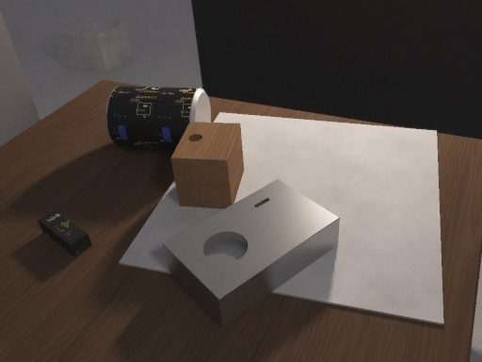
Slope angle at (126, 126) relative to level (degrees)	78
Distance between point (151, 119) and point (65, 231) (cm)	15.9
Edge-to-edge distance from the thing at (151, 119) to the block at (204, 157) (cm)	0.8
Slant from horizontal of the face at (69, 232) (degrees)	0
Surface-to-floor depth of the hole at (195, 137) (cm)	0.6
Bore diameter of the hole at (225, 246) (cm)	3.8
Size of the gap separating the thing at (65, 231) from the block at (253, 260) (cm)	8.9
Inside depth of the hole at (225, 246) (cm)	0.8
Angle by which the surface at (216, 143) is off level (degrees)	0
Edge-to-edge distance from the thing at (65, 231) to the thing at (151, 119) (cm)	11.8
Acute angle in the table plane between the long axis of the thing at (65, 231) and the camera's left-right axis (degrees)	41
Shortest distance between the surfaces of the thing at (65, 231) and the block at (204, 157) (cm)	9.5
